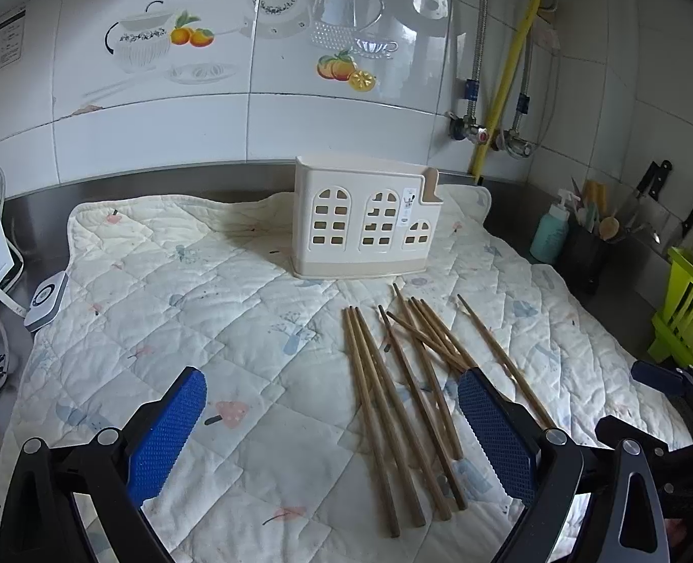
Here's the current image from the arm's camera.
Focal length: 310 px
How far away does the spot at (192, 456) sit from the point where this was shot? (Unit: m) 0.18
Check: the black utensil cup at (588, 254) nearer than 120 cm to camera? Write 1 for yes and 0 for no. 1
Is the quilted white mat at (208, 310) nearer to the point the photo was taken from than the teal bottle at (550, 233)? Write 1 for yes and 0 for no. 1
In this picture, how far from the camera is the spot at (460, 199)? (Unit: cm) 58
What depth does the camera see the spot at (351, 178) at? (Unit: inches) 13
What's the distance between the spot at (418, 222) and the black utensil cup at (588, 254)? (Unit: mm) 387
